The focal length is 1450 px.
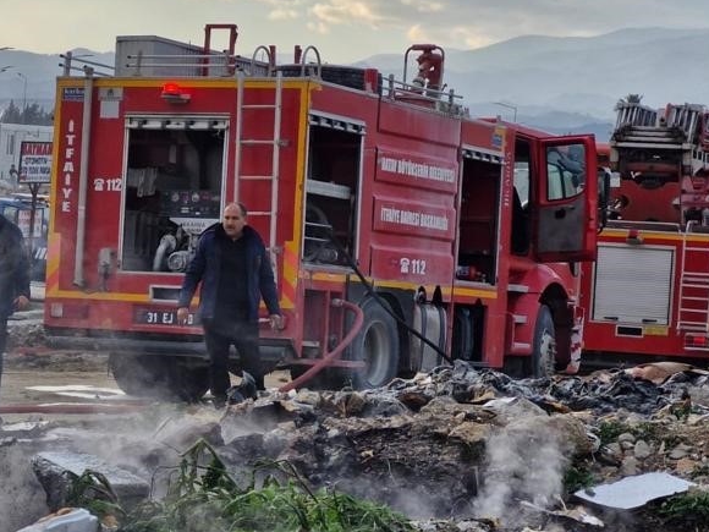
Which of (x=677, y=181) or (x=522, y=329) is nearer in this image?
(x=522, y=329)

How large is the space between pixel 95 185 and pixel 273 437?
4.39 m

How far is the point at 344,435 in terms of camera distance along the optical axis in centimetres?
930

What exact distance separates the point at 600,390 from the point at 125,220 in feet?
15.1

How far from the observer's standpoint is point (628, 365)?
19495 mm

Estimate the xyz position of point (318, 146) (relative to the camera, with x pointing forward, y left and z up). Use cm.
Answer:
(1316, 33, 108)

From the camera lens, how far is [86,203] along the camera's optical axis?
504 inches

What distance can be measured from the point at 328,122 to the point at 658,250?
8.06 metres

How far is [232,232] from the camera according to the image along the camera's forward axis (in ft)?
36.5

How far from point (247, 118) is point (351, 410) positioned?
10.6ft

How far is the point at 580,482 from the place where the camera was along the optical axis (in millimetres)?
9207

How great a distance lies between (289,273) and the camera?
483 inches

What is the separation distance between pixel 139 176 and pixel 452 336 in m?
3.87

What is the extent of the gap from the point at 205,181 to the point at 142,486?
652 centimetres

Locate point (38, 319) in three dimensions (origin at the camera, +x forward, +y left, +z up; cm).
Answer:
(2036, 448, -76)

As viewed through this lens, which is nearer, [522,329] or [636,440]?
[636,440]

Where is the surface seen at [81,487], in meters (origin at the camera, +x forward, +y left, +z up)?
(6.46, 1.23, -1.00)

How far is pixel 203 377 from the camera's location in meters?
13.7

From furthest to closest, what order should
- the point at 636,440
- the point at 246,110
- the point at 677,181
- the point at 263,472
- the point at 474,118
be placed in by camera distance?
the point at 677,181 → the point at 474,118 → the point at 246,110 → the point at 636,440 → the point at 263,472

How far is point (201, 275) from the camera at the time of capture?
11.3m

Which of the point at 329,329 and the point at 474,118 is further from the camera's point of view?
the point at 474,118

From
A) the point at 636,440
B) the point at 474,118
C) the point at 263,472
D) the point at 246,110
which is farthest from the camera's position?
the point at 474,118

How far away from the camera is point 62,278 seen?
12786 millimetres
